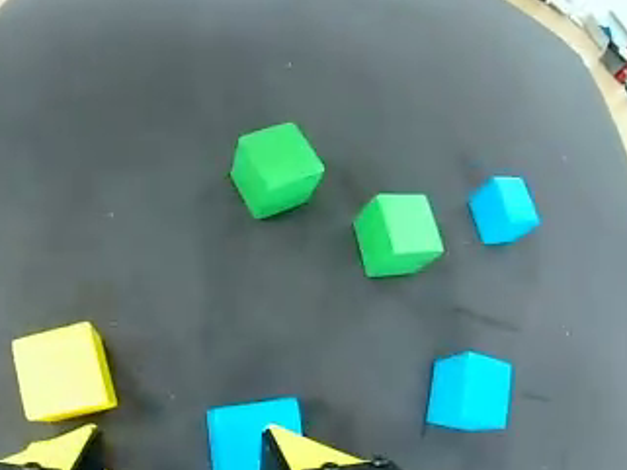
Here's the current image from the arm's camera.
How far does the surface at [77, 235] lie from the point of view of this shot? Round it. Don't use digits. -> sixteen centimetres
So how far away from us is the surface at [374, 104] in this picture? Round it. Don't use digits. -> twenty-six centimetres
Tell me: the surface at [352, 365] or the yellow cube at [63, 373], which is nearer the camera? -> the yellow cube at [63, 373]
